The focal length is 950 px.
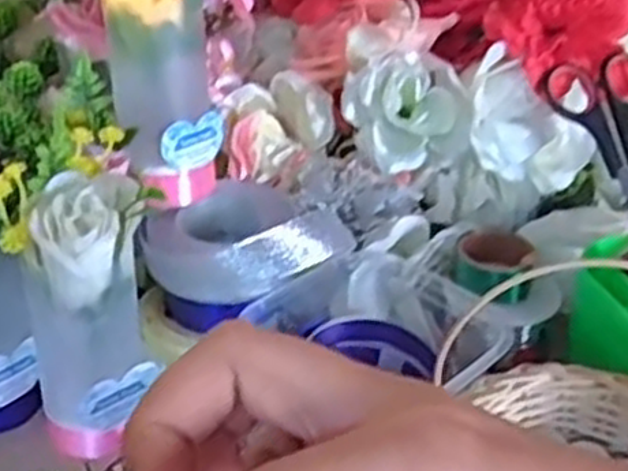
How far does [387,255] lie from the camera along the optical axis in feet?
1.809

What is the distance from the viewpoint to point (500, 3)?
56.6 cm

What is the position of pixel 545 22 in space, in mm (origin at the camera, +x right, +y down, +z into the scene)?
(140, -128, 562)

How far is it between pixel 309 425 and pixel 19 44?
45.7cm

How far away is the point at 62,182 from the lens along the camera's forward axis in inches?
18.04

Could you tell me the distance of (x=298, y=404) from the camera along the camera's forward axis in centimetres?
20.2

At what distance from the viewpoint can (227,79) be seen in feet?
1.974

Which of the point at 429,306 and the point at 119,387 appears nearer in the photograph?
the point at 119,387

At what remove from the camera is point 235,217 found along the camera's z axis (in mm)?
543

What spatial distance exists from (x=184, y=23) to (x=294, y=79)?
10.2 cm

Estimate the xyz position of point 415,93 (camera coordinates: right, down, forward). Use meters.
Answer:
(0.061, -0.086, 0.566)

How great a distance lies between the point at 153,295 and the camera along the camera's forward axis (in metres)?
0.534

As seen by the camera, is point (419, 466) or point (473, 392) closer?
point (419, 466)

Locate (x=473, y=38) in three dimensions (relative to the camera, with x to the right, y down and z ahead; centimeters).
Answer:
(10.1, -12.5, 59.2)

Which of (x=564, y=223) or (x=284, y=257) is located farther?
(x=564, y=223)

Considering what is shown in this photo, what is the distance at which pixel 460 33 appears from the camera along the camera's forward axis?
1.936ft

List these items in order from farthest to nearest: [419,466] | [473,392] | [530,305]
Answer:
1. [530,305]
2. [473,392]
3. [419,466]

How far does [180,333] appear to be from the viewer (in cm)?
52.2

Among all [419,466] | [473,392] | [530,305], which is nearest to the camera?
[419,466]

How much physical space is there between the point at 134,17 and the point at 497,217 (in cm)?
27.2

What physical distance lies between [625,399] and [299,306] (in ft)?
0.636

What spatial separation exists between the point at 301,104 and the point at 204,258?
0.442 ft

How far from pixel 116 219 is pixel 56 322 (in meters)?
0.065
